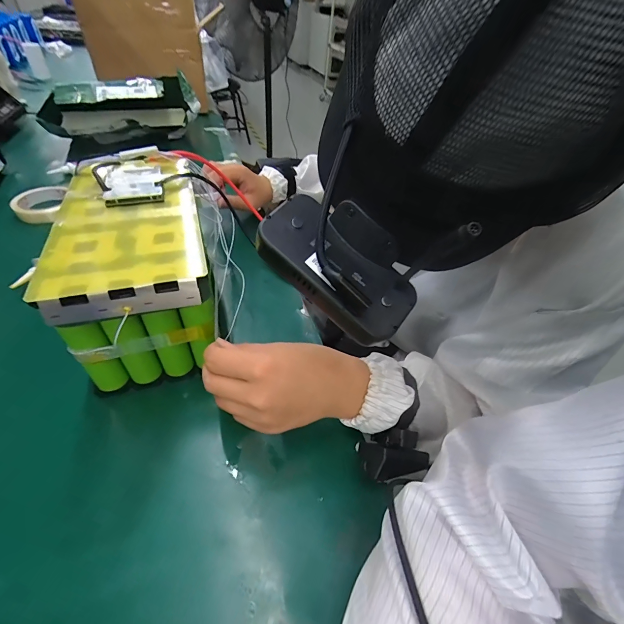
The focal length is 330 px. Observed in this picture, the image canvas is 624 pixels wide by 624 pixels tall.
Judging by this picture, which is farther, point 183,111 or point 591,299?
point 183,111

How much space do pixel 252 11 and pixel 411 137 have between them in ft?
5.855

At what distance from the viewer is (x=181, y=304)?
291 millimetres

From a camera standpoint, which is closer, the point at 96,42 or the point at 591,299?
the point at 591,299

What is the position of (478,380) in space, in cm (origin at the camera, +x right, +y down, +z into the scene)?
(18.7, 7.7, 36.8)

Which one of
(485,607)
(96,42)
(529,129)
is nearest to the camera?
(529,129)

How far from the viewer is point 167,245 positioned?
12.53 inches

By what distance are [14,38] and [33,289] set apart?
169.8cm

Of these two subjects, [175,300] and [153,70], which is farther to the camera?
[153,70]

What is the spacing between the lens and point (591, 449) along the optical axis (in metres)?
0.181

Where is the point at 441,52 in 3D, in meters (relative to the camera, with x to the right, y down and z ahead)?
(0.052, -0.103, 0.130)

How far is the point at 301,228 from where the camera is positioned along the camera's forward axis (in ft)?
0.667

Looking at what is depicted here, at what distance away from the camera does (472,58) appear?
12.7 centimetres

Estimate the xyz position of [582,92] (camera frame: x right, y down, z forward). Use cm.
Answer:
(10.2, -8.2, 12.3)

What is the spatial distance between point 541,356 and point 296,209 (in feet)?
1.000

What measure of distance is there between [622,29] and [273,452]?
0.348m

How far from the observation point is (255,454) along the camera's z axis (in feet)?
1.057

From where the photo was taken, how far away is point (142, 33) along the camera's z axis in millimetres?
836

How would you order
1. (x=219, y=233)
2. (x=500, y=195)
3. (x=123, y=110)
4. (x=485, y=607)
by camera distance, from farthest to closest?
(x=123, y=110) > (x=219, y=233) > (x=485, y=607) > (x=500, y=195)

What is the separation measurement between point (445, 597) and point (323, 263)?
21.0 cm

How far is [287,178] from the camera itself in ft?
1.994

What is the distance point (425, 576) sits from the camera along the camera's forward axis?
0.203 meters

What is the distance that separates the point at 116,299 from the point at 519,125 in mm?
292
